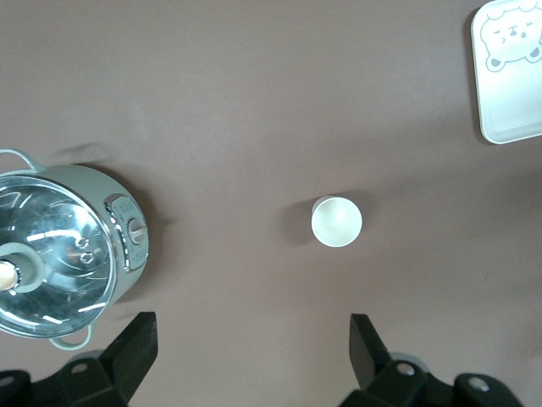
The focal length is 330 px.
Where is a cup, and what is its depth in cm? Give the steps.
Pixel: (337, 220)
Edges: (312, 221), (362, 221)
Size in pixels = 362 - 312 = 50 px
Actual size ≈ 7.6 cm
Distance from the camera = focal length · actual size / size in pixels = 330 · 7.6 / 50 = 50.2 cm
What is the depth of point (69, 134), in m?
0.554
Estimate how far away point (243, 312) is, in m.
0.616
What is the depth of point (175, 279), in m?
0.604
